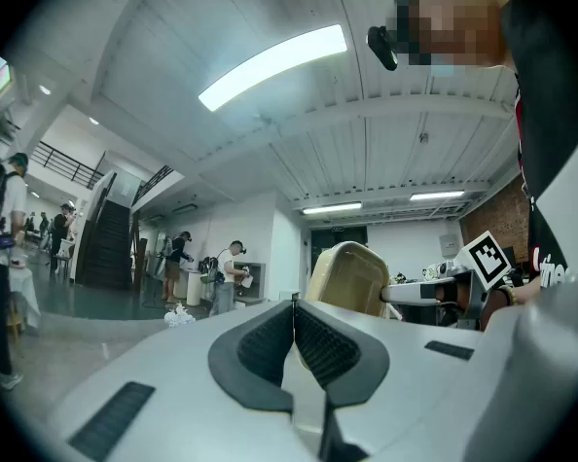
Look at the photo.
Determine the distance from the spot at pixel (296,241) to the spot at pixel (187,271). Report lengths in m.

Approximately 2.86 m.

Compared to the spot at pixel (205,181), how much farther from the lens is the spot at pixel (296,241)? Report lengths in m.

The spot at pixel (296,241) sits 1.41 m further back.

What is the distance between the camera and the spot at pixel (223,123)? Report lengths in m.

Looks like 1.60 m.

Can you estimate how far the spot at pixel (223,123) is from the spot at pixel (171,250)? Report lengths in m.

The distance is about 2.87 m.

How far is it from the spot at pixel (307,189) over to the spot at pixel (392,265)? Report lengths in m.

roughly 3.54 m

